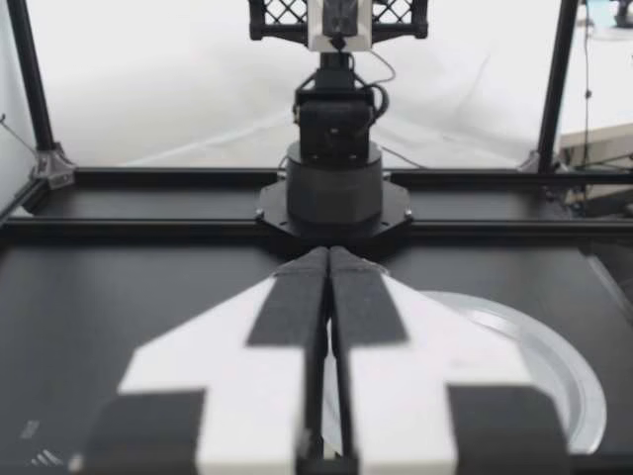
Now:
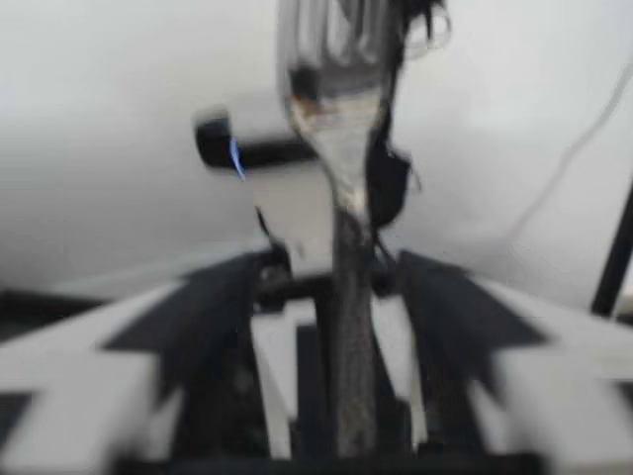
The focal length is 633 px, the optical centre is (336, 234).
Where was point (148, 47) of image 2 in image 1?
out of view
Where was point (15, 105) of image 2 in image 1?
[67, 19]
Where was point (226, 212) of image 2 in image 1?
[242, 98]
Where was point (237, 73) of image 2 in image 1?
out of view
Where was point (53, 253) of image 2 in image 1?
[110, 142]
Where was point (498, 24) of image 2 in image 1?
out of view
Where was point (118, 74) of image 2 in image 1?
out of view
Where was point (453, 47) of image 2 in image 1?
out of view
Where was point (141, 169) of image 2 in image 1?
[170, 66]
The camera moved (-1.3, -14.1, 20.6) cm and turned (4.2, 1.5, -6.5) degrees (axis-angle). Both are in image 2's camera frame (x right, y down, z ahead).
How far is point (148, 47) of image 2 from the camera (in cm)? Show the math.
In image 1: out of view, so can't triangulate
Estimated depth ≈ 75.4 cm
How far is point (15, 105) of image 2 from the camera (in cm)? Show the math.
In image 1: (67, 19)
Lens distortion: small
With the camera's turn undone = (67, 19) rotated by (-4.2, -1.5, 6.5) degrees = (77, 38)
Parallax in y = 38 - 105 = -67 px
Pixels from centre = 38 - 234 = -196 px
Depth = (focal length * move down - pixels from centre * move ahead) / parallax = (633 * (-14.1) - (-196) * 20.6) / (-67) = (-8925.3 - (-4037.6)) / (-67) = -4887.7 / (-67) = 73.0 cm
